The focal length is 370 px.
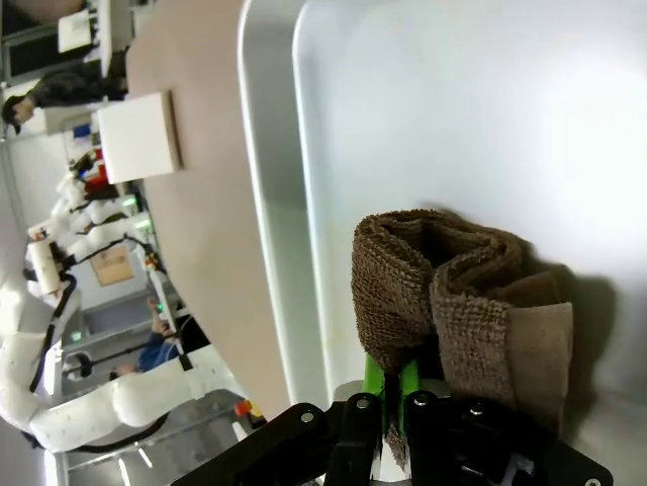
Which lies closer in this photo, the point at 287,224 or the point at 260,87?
the point at 260,87

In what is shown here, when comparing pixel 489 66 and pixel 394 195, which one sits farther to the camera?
pixel 394 195

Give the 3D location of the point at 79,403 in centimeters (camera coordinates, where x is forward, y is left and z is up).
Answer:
(68.5, 55.8, -34.8)

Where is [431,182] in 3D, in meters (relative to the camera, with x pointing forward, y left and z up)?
(0.126, -0.040, 0.026)

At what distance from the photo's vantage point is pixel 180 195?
48.7 centimetres

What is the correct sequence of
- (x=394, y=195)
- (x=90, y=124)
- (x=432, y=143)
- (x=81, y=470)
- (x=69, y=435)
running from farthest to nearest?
(x=90, y=124)
(x=81, y=470)
(x=69, y=435)
(x=394, y=195)
(x=432, y=143)

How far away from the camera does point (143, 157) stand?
1.410 feet

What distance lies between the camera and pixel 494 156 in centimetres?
10.1

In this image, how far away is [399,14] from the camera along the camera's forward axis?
11.0 centimetres

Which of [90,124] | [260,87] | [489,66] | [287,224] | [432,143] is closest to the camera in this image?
[489,66]

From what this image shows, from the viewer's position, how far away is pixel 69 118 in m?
4.632

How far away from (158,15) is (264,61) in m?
0.343

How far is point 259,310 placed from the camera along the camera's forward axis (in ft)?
1.098

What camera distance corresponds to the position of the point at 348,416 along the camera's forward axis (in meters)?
0.093

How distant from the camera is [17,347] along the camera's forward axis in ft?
2.319

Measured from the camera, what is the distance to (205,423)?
3627 millimetres

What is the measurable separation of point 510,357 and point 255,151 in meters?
0.158

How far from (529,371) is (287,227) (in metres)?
0.154

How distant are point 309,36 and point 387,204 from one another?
0.089m

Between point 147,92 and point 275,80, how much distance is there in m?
0.482

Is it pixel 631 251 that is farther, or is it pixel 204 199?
pixel 204 199

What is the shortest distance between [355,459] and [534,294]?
0.212 ft

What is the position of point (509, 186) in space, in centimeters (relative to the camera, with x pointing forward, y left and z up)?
(10.0, -5.7, 2.0)
